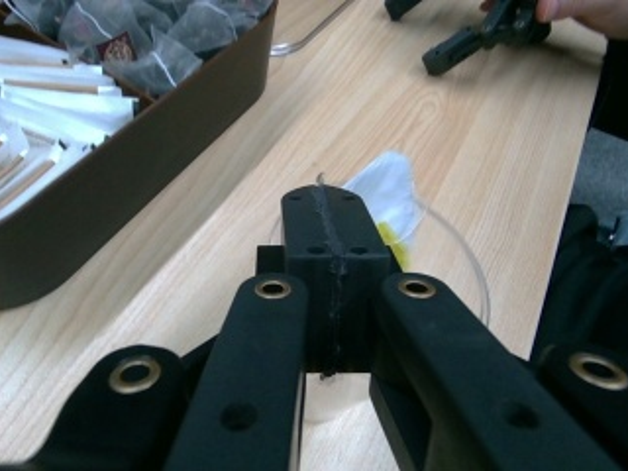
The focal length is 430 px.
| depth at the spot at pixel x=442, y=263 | 255 millimeters |
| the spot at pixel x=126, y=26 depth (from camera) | 213 millimeters |
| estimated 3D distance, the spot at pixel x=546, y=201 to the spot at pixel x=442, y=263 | 103 millimeters |
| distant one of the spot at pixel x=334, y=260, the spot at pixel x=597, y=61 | the spot at pixel x=597, y=61 |
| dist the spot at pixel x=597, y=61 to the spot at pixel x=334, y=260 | 454 millimeters |
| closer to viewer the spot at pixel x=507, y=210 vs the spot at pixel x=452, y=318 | the spot at pixel x=452, y=318 |
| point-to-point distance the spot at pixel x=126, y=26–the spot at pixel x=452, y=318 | 222 millimeters |
